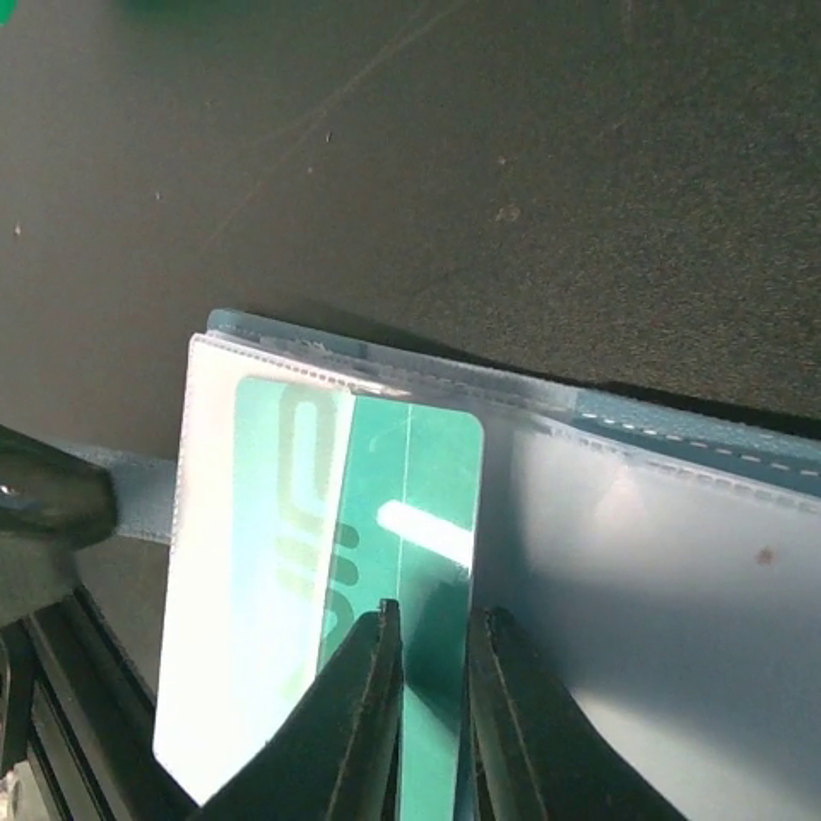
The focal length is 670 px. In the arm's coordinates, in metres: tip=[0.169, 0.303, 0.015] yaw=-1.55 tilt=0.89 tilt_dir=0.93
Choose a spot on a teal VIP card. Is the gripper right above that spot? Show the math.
Teal VIP card: pixel (358, 488)
Going straight down, the gripper lands at: (436, 645)
Offset right in the picture: about -0.013 m
Offset up in the picture: about 0.022 m
Picture right, in the arm's axes = (cos(yaw), sin(yaw)) = (cos(-1.55), sin(-1.55)) = (0.021, -1.000)
Picture up, in the arm's axes = (-sin(yaw), cos(yaw)) = (1.000, 0.021)
Move = offset right * picture right + offset up * picture up = -0.013 * (0.021, -1.000) + 0.022 * (1.000, 0.021) = (0.022, 0.013) m
Target = tip + move = (0.169, 0.303) + (0.022, 0.013) = (0.191, 0.316) m
Distance to move = sqrt(0.022^2 + 0.013^2) = 0.026 m
Lined up (within 0.02 m)? 0.026 >= 0.02, so no
